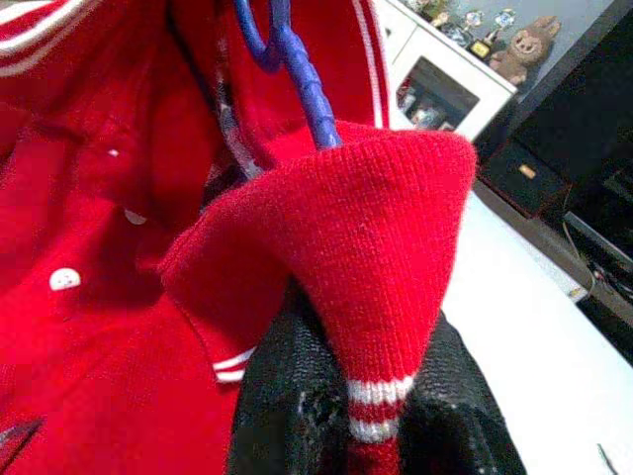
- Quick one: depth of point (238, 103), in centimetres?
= 13.3
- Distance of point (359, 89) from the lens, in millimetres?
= 133
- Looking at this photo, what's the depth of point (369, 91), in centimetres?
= 13.3
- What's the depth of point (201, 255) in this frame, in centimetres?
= 9.7
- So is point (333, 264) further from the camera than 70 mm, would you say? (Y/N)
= N
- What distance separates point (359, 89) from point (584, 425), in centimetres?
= 44.1
